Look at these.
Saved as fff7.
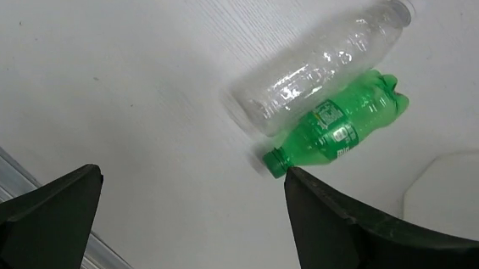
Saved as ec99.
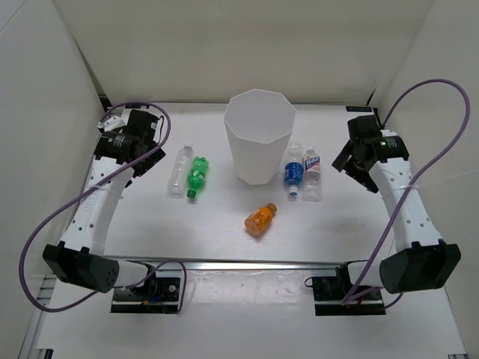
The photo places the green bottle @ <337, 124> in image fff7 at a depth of 0.34m.
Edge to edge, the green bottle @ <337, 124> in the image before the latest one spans 0.06m.
